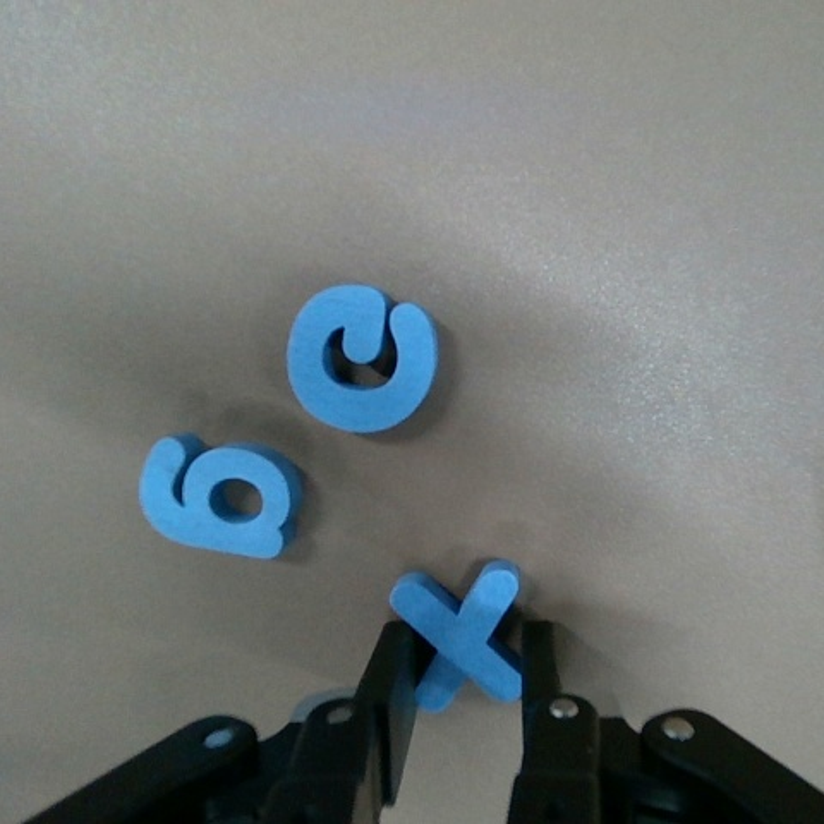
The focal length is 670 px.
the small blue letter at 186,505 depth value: 0.143 m
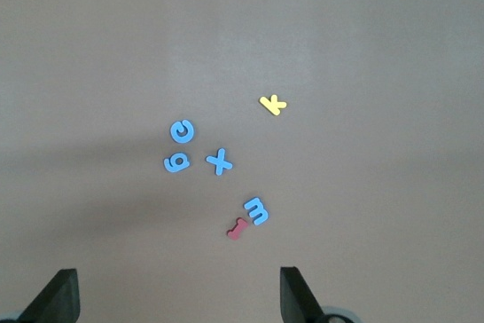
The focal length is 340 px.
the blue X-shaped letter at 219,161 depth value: 0.482 m
